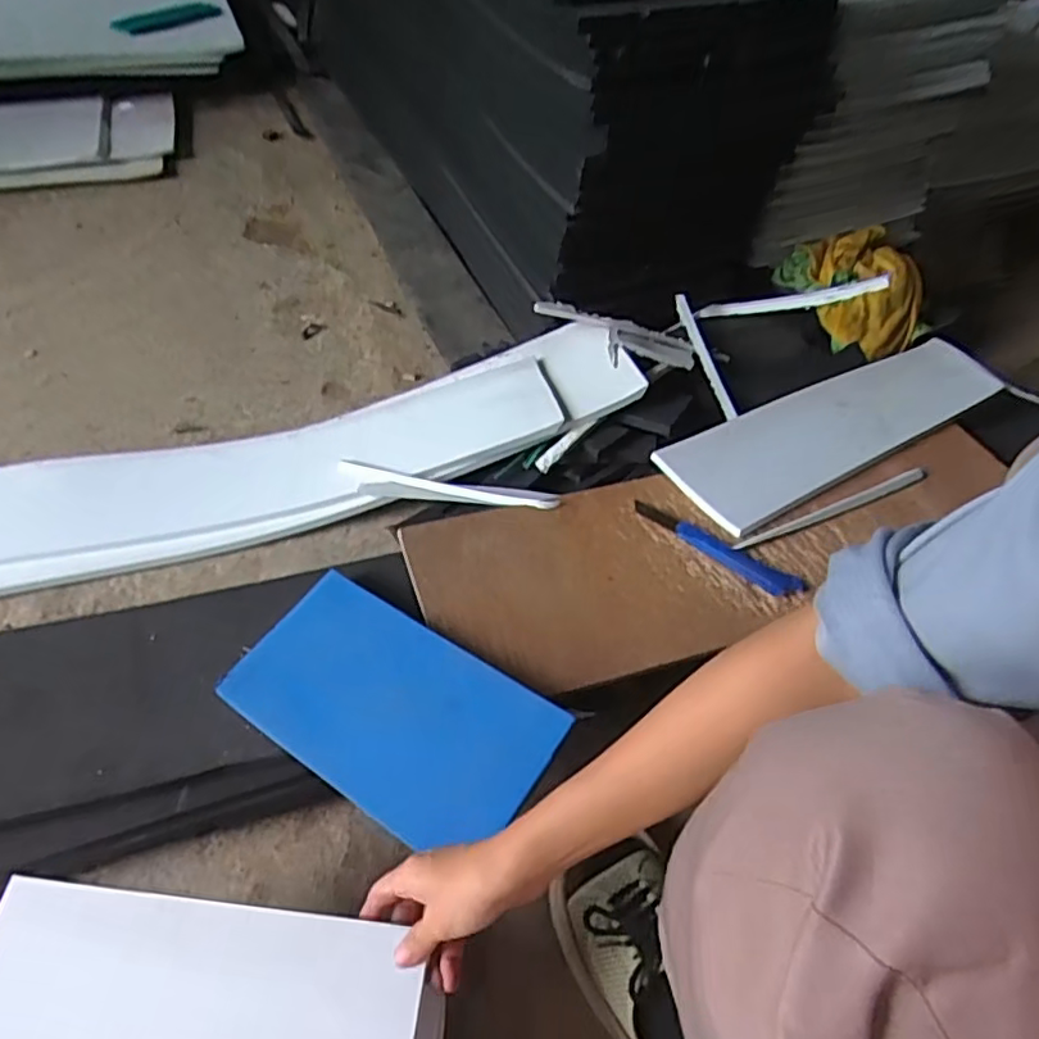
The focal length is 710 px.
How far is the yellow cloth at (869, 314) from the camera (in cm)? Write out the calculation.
Edges: (808, 242), (900, 352)
Physical size ≈ 21.5 cm
Apparent size = √((900 − 808)² + (352 − 242)²) = 143 px
Depth = focal length × physical size / apparent size = 710 × 21.5 / 143 = 106.7 cm
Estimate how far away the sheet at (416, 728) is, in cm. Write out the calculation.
Edges: (266, 632), (523, 802)
Physical size ≈ 26.4 cm
Apparent size = √((523 − 266)² + (802 − 632)²) = 308 px
Depth = focal length × physical size / apparent size = 710 × 26.4 / 308 = 60.9 cm
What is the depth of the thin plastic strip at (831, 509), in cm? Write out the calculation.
Edges: (739, 549), (926, 472)
Physical size ≈ 22.5 cm
Apparent size = √((926 − 739)² + (549 − 472)²) = 202 px
Depth = focal length × physical size / apparent size = 710 × 22.5 / 202 = 79.1 cm
